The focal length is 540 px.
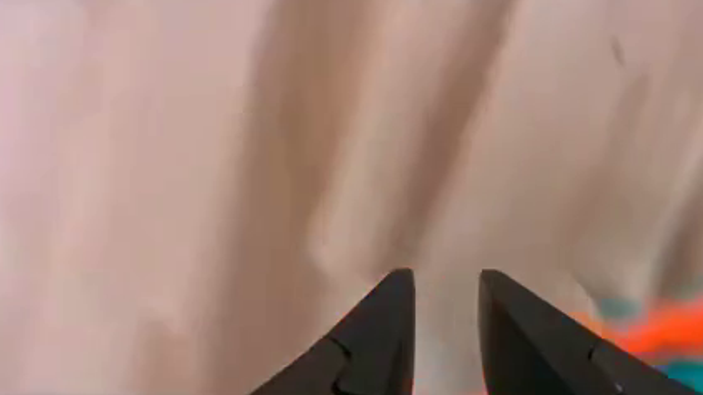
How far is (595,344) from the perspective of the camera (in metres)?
0.070

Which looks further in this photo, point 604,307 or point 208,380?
point 208,380

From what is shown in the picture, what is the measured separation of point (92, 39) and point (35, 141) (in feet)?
0.166

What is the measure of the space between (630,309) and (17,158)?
0.265 meters

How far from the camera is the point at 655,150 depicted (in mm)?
198

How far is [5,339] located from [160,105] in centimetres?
13.5

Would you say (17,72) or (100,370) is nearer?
(17,72)

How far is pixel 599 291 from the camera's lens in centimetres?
21.4

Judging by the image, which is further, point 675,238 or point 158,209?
point 158,209

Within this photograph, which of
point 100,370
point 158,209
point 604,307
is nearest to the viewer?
point 604,307

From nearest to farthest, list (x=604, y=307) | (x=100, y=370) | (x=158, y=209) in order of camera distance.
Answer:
(x=604, y=307) < (x=158, y=209) < (x=100, y=370)

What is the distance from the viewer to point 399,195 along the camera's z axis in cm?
22.0

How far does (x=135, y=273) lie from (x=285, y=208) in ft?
0.243

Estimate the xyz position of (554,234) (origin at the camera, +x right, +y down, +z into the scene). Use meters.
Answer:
(0.083, 0.015, 0.212)

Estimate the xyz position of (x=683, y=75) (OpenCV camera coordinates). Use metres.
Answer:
(0.126, -0.046, 0.192)

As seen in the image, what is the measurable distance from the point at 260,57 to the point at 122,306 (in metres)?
0.127

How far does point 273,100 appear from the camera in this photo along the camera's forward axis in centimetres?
21.9

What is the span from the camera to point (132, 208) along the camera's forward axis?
23.7 cm

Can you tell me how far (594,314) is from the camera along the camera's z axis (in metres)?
0.216

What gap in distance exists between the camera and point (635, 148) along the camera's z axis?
20.0cm

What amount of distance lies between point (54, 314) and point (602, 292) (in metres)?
0.241

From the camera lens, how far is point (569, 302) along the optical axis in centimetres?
21.7

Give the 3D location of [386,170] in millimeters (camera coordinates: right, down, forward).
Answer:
(15, -11, 218)
